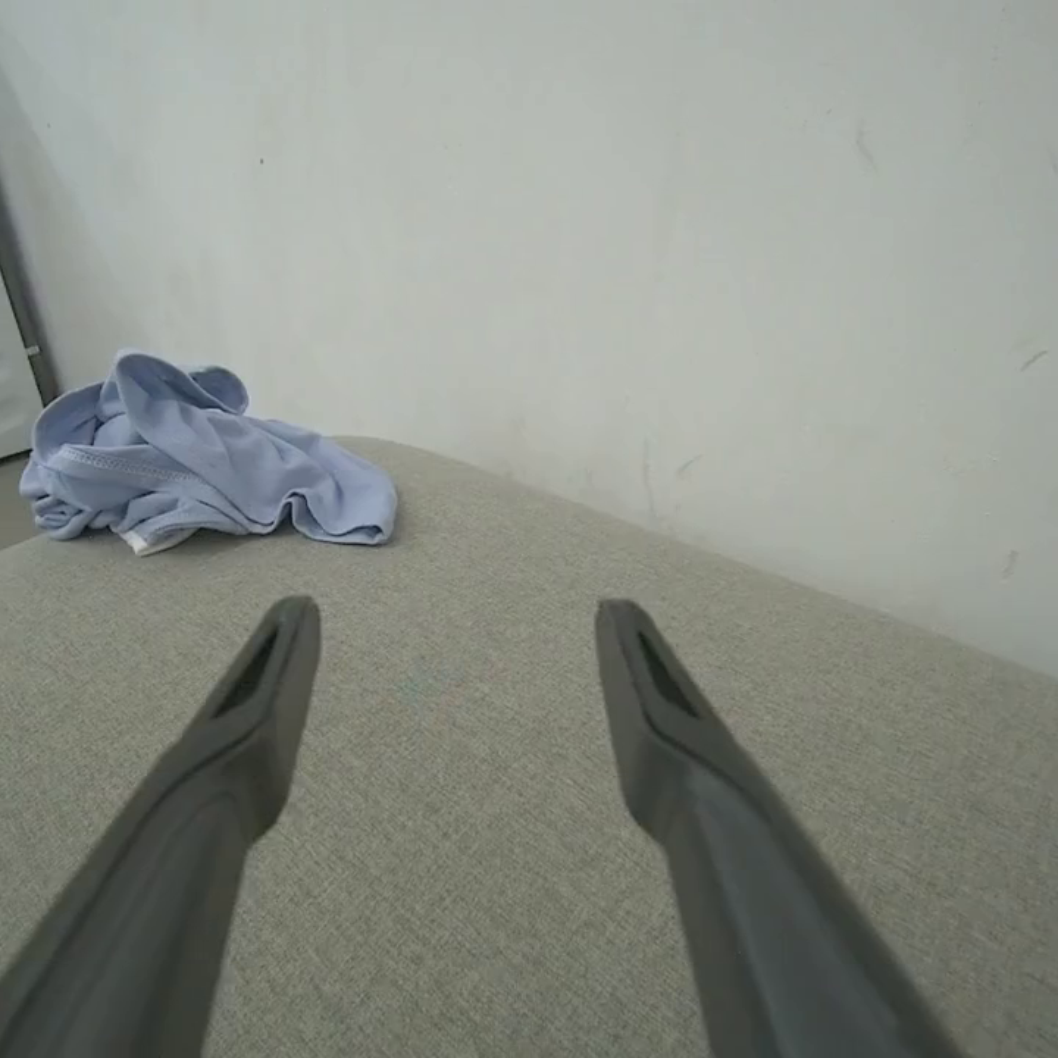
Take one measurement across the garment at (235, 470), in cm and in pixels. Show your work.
Actual size ~ 23.6 cm
Endpoints: (31, 434), (399, 499)
Apparent size = sqrt((399 - 31)**2 + (499 - 434)**2) = 374 px
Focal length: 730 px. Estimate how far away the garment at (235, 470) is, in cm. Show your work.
Distance from the camera = focal length * actual size / apparent size = 730 * 23.6 / 374 = 46.1 cm
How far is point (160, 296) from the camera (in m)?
1.121
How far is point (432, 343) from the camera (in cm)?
74.2
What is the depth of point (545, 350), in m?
0.643
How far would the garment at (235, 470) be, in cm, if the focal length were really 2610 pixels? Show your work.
Distance from the camera = focal length * actual size / apparent size = 2610 * 23.6 / 374 = 164.7 cm
